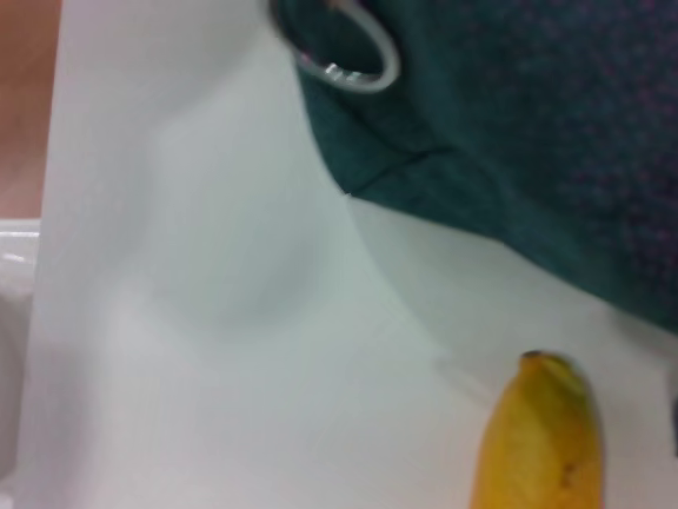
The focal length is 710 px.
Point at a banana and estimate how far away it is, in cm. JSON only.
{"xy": [539, 474], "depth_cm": 21.2}
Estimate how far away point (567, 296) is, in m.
0.24
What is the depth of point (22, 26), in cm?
118.7
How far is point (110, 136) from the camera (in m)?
0.26
